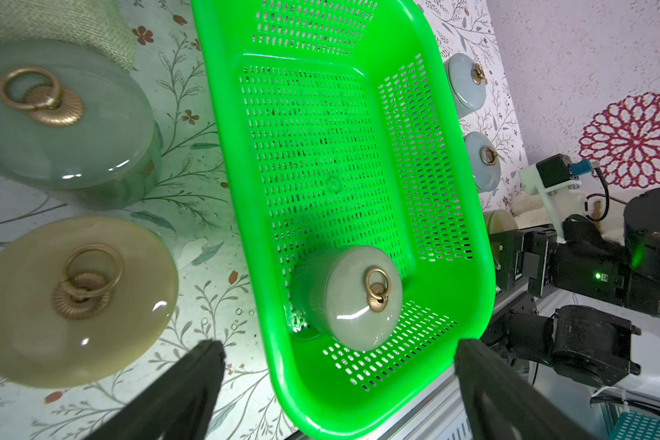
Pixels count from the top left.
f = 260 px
Q: Verify: TCP axis passes within 30 millimetres of the bright green basket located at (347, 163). Yes or no?
A: Yes.
Q: How far should the hand move laterally to line up with the grey-green tea canister located at (75, 129)?
A: Left: 142 millimetres.
Q: Looking down the gripper's axis, how far ahead of the tips is the grey-green tea canister located at (75, 129)?
A: About 75 millimetres.
